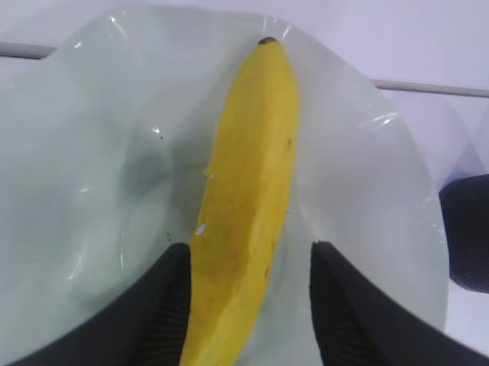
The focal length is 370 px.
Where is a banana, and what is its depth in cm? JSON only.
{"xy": [241, 216], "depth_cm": 15.6}
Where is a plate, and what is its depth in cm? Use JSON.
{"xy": [109, 123], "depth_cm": 16.6}
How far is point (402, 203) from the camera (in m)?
0.186
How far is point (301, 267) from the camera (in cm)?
20.5
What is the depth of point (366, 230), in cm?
19.7
